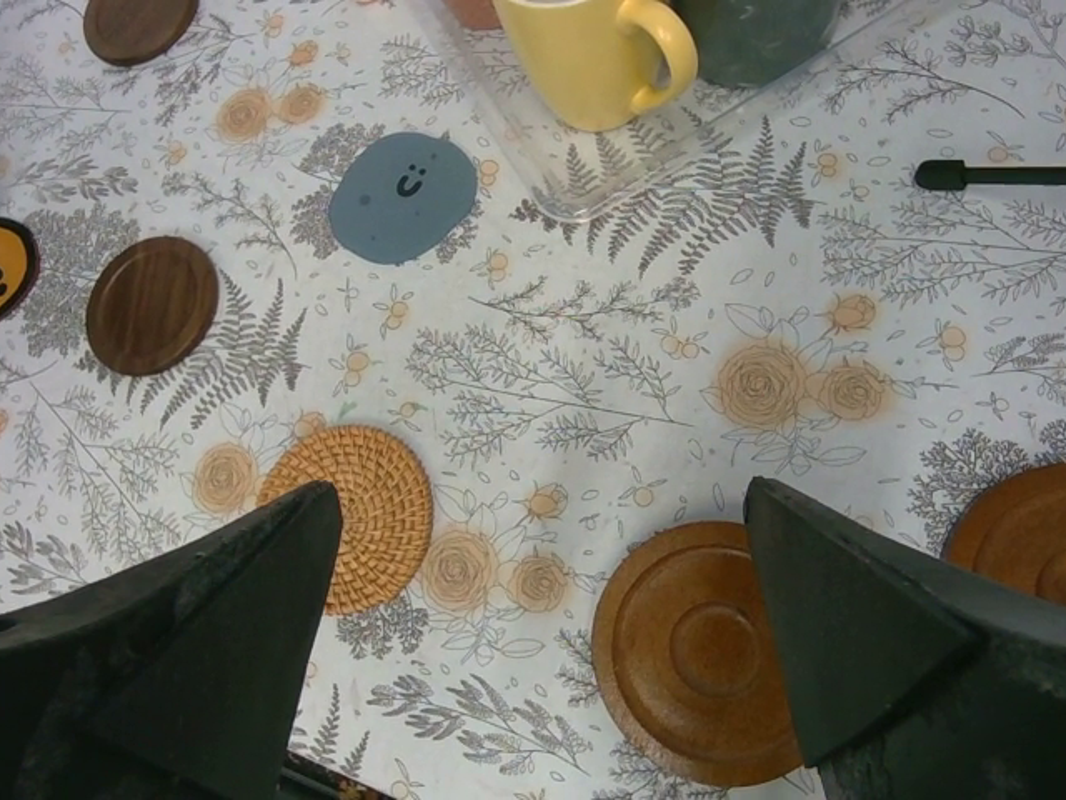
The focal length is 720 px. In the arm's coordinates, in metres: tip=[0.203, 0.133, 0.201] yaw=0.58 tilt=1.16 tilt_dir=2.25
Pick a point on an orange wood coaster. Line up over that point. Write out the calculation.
Orange wood coaster: at (682, 637)
Where the gripper would land: (642, 556)
Offset right in the image ≈ 0.016 m
Offset up in the image ≈ -0.036 m
Image right, in the arm's axes = (cos(yaw), sin(yaw)) = (cos(0.58), sin(0.58)) = (0.836, 0.548)
Image up, in the arm's axes = (-sin(yaw), cos(yaw)) = (-0.548, 0.836)
Move = offset right × image right + offset up × image up = 0.016 × (0.836, 0.548) + (-0.036) × (-0.548, 0.836) = (0.033, -0.021) m
New position = tip + move = (0.203, 0.133) + (0.033, -0.021) = (0.236, 0.112) m
Distance to move = √(0.033² + (-0.021)²) = 0.039 m
Lined up to begin with (within 0.02 m)? 0.039 ≥ 0.02, so no
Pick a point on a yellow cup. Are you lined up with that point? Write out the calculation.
Yellow cup: at (588, 42)
Where the gripper would land: (642, 556)
Offset right in the image ≈ -0.007 m
Offset up in the image ≈ 0.222 m
Image right, in the arm's axes = (cos(yaw), sin(yaw)) = (cos(0.58), sin(0.58)) = (0.836, 0.548)
Image up, in the arm's axes = (-sin(yaw), cos(yaw)) = (-0.548, 0.836)
Move = offset right × image right + offset up × image up = -0.007 × (0.836, 0.548) + 0.222 × (-0.548, 0.836) = (-0.128, 0.182) m
New position = tip + move = (0.203, 0.133) + (-0.128, 0.182) = (0.075, 0.315) m
Distance to move = √((-0.128)² + 0.182²) = 0.223 m
Lined up (within 0.02 m)? 0.223 ≥ 0.02, so no
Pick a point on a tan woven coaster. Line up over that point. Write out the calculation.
Tan woven coaster: at (353, 457)
Where the gripper would land: (642, 556)
Offset right in the image ≈ -0.148 m
Offset up in the image ≈ 0.053 m
Image right, in the arm's axes = (cos(yaw), sin(yaw)) = (cos(0.58), sin(0.58)) = (0.836, 0.548)
Image up, in the arm's axes = (-sin(yaw), cos(yaw)) = (-0.548, 0.836)
Move = offset right × image right + offset up × image up = -0.148 × (0.836, 0.548) + 0.053 × (-0.548, 0.836) = (-0.153, -0.037) m
New position = tip + move = (0.203, 0.133) + (-0.153, -0.037) = (0.050, 0.096) m
Distance to move = √((-0.153)² + (-0.037)²) = 0.157 m
Lined up to begin with (within 0.02 m)? 0.157 ≥ 0.02, so no
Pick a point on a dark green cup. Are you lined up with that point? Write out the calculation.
Dark green cup: at (757, 34)
Where the gripper would land: (642, 556)
Offset right in the image ≈ 0.069 m
Offset up in the image ≈ 0.240 m
Image right, in the arm's axes = (cos(yaw), sin(yaw)) = (cos(0.58), sin(0.58)) = (0.836, 0.548)
Image up, in the arm's axes = (-sin(yaw), cos(yaw)) = (-0.548, 0.836)
Move = offset right × image right + offset up × image up = 0.069 × (0.836, 0.548) + 0.240 × (-0.548, 0.836) = (-0.074, 0.238) m
New position = tip + move = (0.203, 0.133) + (-0.074, 0.238) = (0.129, 0.371) m
Distance to move = √((-0.074)² + 0.238²) = 0.249 m
Lined up (within 0.02 m)? 0.249 ≥ 0.02, so no
